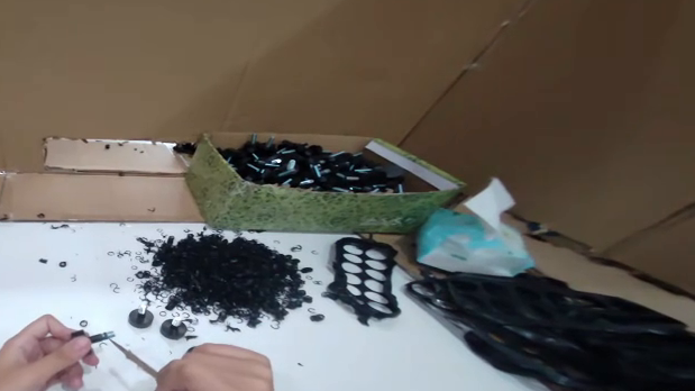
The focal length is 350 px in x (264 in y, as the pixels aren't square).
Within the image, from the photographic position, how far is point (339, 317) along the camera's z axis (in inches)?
17.93

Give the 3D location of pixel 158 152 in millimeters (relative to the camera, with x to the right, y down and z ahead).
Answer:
(-322, -137, 720)

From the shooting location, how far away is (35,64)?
0.388m

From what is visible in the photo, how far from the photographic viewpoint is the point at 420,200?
2.054ft

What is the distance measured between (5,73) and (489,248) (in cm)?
67.8

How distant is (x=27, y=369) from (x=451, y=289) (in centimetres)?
48.3

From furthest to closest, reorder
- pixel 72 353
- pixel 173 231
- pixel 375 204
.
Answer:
pixel 375 204 > pixel 173 231 > pixel 72 353

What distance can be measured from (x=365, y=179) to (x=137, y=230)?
1.114 ft

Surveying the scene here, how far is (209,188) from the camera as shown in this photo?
53.3 cm

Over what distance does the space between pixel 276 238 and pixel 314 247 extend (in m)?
0.050

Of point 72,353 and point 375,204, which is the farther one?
point 375,204

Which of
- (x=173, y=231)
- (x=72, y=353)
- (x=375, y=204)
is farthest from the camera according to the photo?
(x=375, y=204)

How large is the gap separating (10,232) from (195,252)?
0.246 m

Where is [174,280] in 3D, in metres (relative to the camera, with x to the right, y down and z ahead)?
(-0.154, 0.119, 0.380)

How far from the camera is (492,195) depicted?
0.605 m

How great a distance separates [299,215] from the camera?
55.5 centimetres

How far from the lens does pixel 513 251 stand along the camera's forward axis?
25.03 inches

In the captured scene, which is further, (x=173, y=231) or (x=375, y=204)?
(x=375, y=204)

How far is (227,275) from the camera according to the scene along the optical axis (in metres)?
0.402

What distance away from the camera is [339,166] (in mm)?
640

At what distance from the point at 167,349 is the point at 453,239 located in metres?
0.407

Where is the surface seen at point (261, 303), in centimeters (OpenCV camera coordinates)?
(-6.5, 14.9, 40.6)
